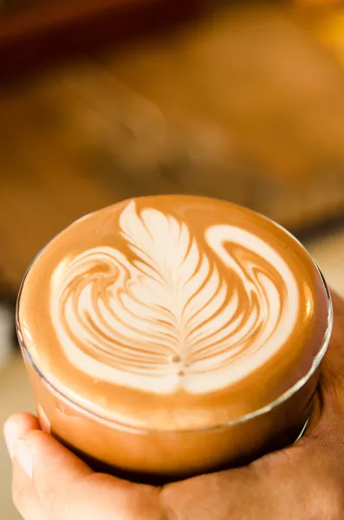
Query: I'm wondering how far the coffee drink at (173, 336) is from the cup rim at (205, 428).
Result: 30 mm
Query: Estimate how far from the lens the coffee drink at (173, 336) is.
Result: 273 mm
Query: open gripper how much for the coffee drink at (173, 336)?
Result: 89 mm
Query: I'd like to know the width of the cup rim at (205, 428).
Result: 80 mm
